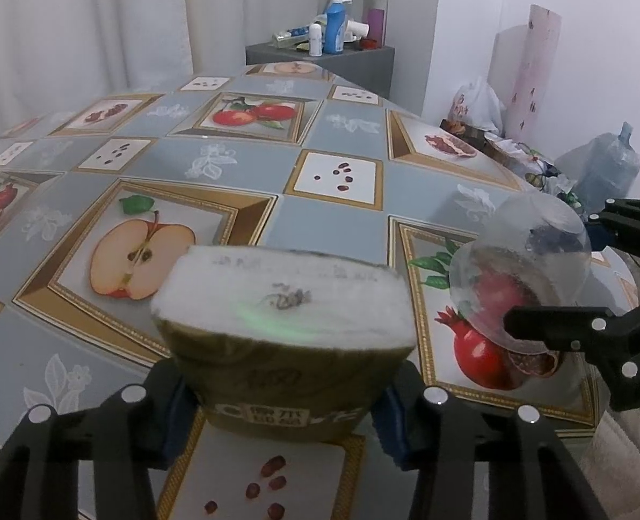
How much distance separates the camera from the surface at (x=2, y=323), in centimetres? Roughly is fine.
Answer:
Estimated at 12 cm.
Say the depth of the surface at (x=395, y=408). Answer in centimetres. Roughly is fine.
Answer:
Looks like 8 cm.
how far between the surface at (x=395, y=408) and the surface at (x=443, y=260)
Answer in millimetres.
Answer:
Approximately 125 mm.
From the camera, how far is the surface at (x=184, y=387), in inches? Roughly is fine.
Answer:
Its depth is about 3 in.
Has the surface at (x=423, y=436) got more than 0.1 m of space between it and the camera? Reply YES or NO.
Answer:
NO.
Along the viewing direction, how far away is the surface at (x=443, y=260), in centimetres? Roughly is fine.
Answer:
Roughly 18 cm from the viewpoint.
